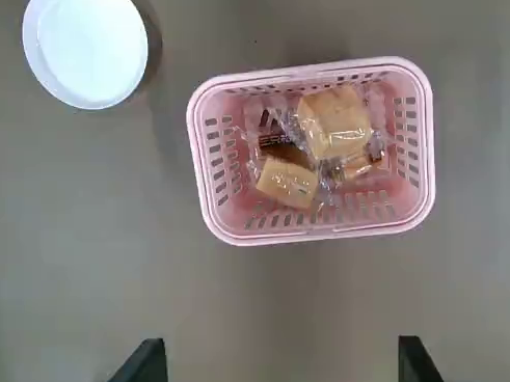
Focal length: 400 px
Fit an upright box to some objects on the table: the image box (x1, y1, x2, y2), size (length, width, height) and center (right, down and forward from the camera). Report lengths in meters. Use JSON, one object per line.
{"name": "pink plastic basket", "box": [187, 57, 435, 246], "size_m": [0.275, 0.197, 0.158], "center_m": [0.077, -0.055, 0.524]}

